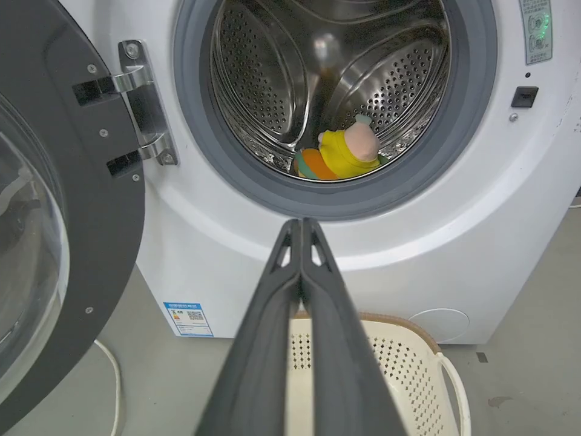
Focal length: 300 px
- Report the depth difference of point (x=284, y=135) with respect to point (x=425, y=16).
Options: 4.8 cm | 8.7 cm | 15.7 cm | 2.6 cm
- 15.7 cm
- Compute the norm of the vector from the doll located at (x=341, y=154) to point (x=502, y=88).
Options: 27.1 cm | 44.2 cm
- 27.1 cm
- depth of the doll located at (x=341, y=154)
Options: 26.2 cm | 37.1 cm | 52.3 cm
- 52.3 cm
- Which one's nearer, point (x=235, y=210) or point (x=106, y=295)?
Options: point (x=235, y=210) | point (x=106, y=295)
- point (x=106, y=295)
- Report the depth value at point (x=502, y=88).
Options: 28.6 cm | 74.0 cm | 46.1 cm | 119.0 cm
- 28.6 cm
